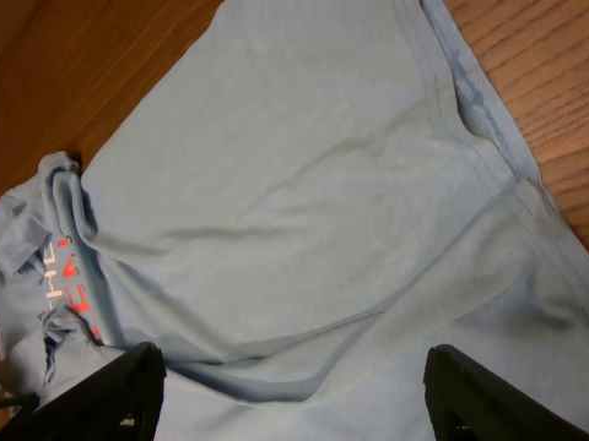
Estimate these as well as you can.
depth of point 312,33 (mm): 269
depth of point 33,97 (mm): 457
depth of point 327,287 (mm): 277
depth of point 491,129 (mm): 218
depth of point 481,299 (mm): 225
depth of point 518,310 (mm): 215
